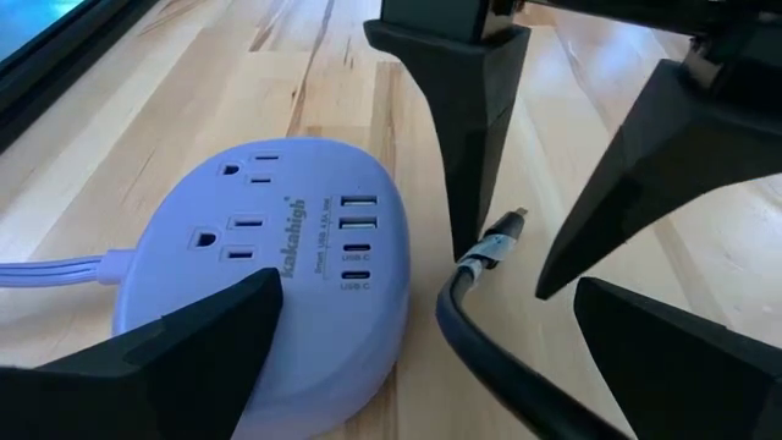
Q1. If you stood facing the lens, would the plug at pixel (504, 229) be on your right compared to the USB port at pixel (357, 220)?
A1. no

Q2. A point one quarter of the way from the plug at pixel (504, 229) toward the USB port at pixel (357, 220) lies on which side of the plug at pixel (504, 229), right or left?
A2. left

